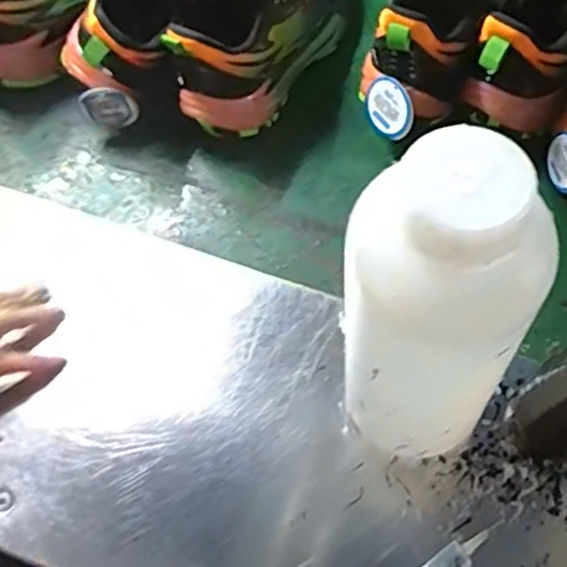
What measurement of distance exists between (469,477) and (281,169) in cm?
30.8

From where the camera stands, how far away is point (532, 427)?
436 mm

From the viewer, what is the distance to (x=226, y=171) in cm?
61.6

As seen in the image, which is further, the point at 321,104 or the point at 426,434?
the point at 321,104

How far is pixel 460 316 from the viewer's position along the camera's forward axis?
0.283 m

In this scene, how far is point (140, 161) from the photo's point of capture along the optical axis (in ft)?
2.055

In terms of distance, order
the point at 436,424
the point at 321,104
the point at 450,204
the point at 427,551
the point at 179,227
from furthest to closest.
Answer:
the point at 321,104
the point at 179,227
the point at 427,551
the point at 436,424
the point at 450,204

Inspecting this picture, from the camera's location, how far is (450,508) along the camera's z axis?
444 millimetres

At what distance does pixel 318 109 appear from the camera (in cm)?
64.4

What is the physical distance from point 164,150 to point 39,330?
0.656ft

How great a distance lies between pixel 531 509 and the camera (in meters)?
0.439

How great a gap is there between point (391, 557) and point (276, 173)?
0.331 m

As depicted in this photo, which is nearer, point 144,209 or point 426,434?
point 426,434

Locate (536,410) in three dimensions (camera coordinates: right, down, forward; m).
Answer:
(0.158, 0.079, 0.425)

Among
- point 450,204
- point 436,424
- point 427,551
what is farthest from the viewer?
point 427,551

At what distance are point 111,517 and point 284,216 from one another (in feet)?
0.882

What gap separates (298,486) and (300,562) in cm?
4.5

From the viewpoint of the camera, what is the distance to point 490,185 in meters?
0.260

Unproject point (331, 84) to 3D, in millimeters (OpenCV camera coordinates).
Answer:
(47, -192, 664)

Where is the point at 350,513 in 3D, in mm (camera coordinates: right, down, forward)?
(43, 146, 448)

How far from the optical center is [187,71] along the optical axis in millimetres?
591

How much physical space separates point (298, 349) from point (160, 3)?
31.0 cm

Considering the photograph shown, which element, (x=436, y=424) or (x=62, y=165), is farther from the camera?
(x=62, y=165)
